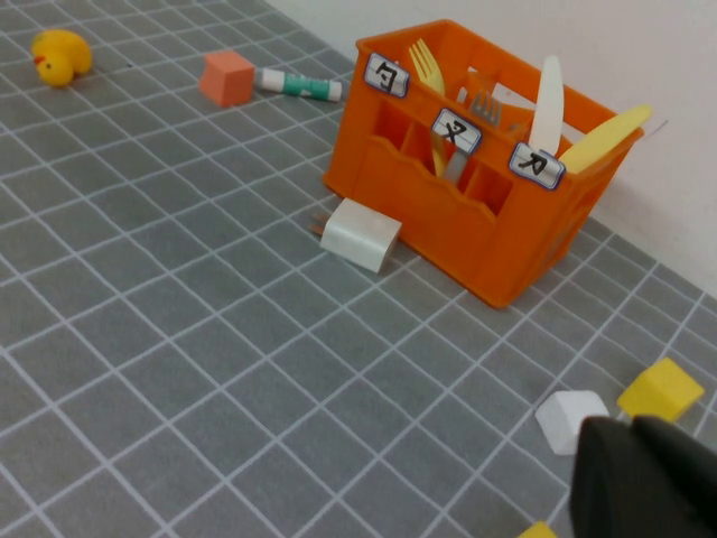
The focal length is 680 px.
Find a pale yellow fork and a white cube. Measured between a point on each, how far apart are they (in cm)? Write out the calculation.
Pale yellow fork: pixel (424, 62), depth ~ 50.5 cm
White cube: pixel (561, 415), depth ~ 47.8 cm
Difference across the image ~ 27.3 cm
Depth difference = 50.5 - 47.8 = 2.7 cm
Straight-line distance = sqrt(difference across the image**2 + depth difference**2) = sqrt(27.3**2 + 2.7**2) = 27.4 cm
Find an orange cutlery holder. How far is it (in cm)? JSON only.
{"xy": [496, 229], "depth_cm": 53.6}
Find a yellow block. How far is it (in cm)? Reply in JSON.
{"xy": [663, 391], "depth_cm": 50.9}
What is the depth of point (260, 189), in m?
0.614
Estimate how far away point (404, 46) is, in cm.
56.3
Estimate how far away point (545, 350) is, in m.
0.567
